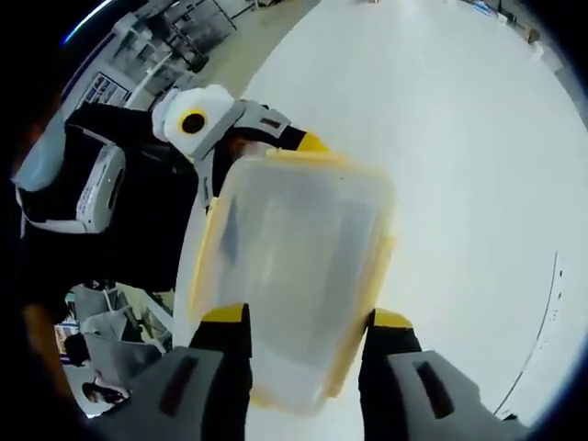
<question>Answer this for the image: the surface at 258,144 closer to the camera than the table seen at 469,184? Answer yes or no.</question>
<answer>No</answer>
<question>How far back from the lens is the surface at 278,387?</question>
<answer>It's roughly 17.6 cm from the lens.</answer>
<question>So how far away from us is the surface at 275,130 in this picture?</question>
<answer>That's 16.3 cm.</answer>
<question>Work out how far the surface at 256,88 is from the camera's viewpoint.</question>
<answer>Approximately 28.8 cm.</answer>
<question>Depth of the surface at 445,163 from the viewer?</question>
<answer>Approximately 16.8 cm.</answer>
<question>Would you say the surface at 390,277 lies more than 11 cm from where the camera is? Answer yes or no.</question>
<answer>Yes</answer>
